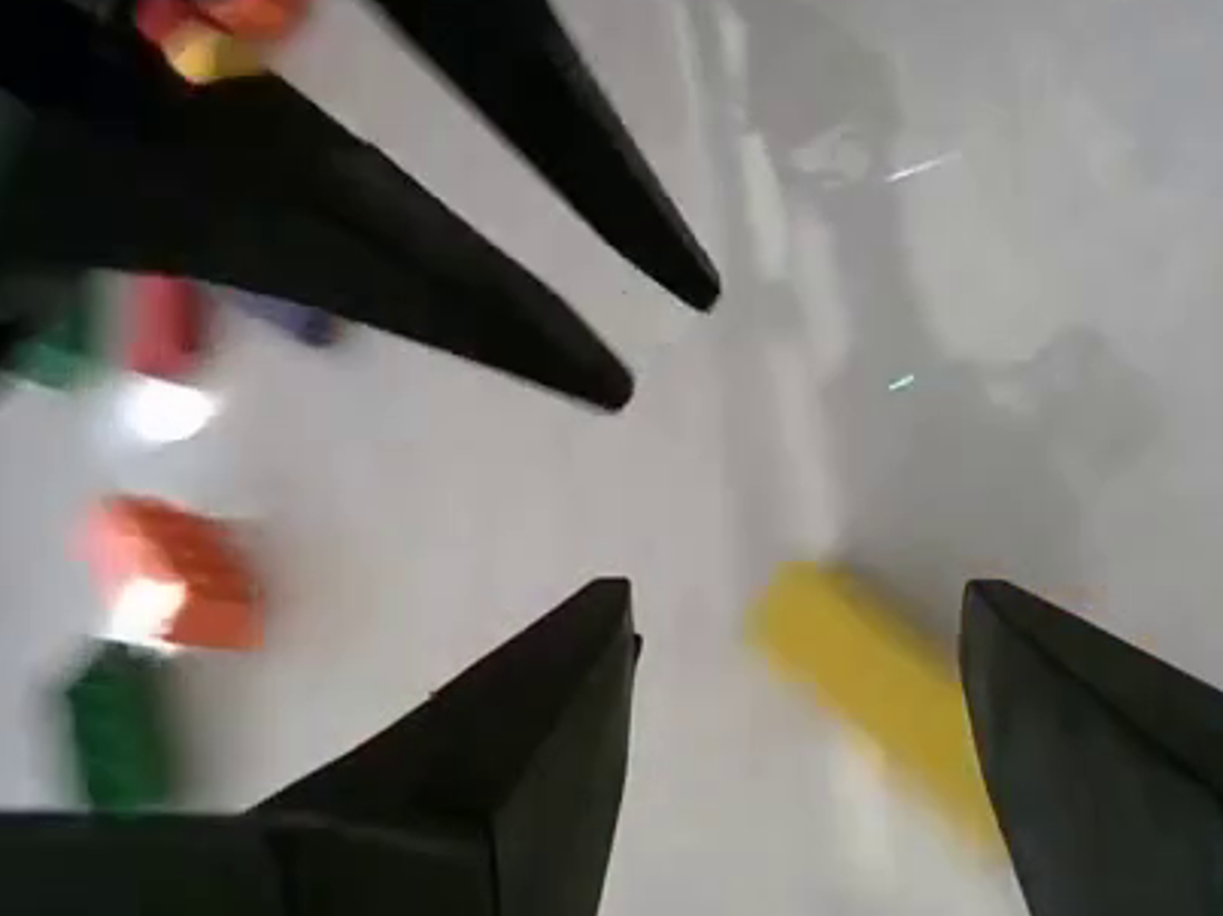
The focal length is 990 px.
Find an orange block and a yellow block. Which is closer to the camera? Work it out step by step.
Orange block: pixel (168, 559), depth ≈ 32.2 cm
Yellow block: pixel (842, 647), depth ≈ 21.5 cm
Compare the depths: 21.5 < 32.2
Closer to the camera: yellow block
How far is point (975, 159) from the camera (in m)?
0.243
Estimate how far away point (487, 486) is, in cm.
29.7
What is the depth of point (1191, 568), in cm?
19.7
